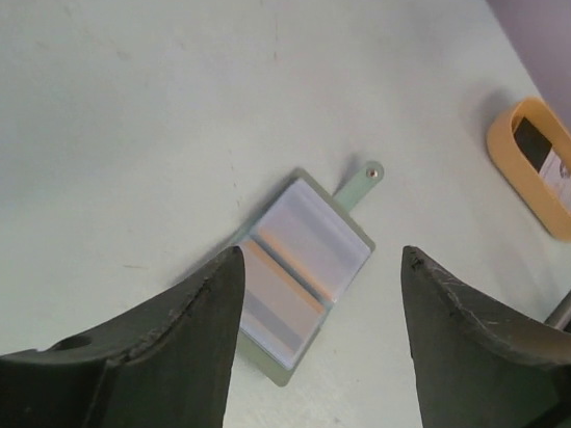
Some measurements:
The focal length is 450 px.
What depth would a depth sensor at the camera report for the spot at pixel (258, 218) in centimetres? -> 38.5 cm
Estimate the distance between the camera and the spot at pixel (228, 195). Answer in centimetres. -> 37.9 cm
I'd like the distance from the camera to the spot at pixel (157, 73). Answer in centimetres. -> 38.2 cm
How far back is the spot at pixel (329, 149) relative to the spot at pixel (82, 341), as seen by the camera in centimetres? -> 34.9 cm
